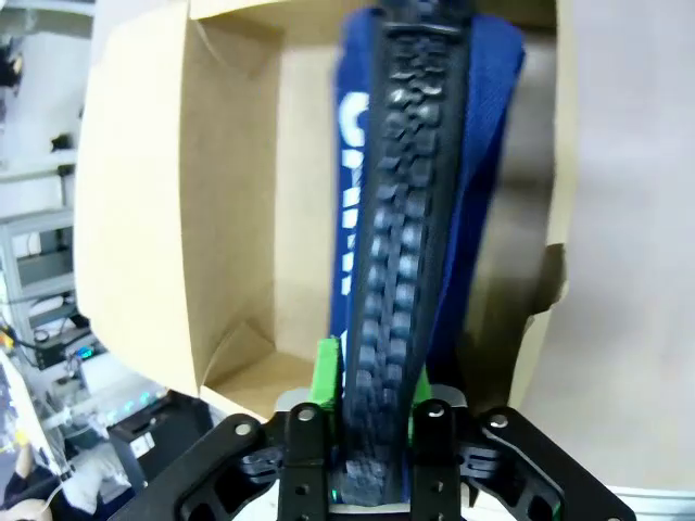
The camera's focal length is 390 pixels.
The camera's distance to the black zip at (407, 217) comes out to 7.7 cm.
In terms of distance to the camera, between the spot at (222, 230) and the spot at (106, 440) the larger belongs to the spot at (106, 440).
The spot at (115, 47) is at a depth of 20.2 cm.
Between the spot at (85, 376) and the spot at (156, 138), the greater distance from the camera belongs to the spot at (85, 376).
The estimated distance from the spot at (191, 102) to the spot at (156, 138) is 2.9 cm.
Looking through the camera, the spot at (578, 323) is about 19.8 cm away.
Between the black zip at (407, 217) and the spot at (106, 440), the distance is 225.2 cm.
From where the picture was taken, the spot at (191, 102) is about 19.1 cm away.
